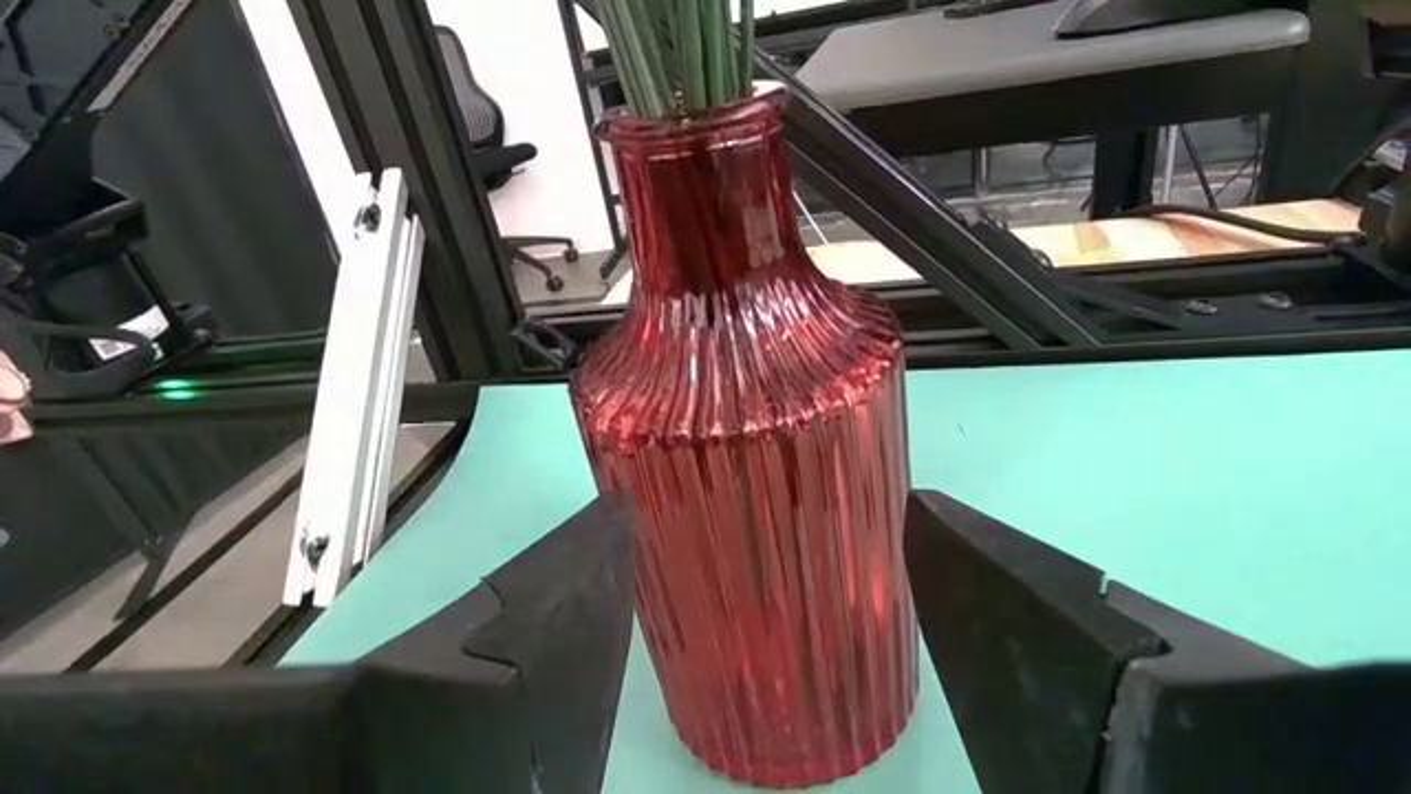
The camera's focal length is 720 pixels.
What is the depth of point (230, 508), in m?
1.801
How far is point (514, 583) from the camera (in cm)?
7.3
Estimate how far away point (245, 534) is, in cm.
167.9
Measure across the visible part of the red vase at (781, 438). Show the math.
Physical span ≈ 5.2 cm
Edge pixels: (593, 465), (905, 421)
Span in pixels = √((905 - 593)² + (465 - 421)²) = 315 px
